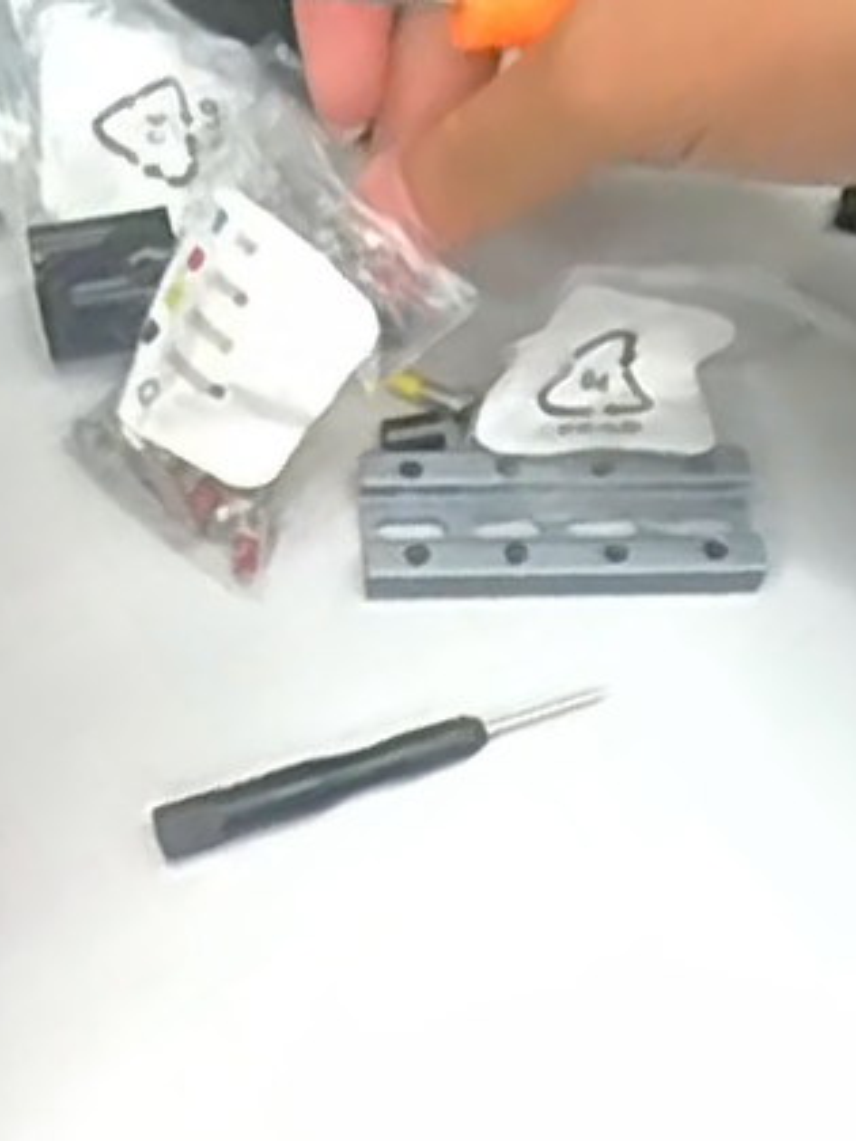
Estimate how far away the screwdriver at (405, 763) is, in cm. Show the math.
Edge pixels: (154, 839), (605, 688)
True size across the line of sight ~ 7.2 cm
Apparent size = sqrt((605 - 154)**2 + (839 - 688)**2) = 476 px
Focal length ~ 1870 px
Distance from the camera = focal length * true size / apparent size = 1870 * 7.2 / 476 = 28.3 cm
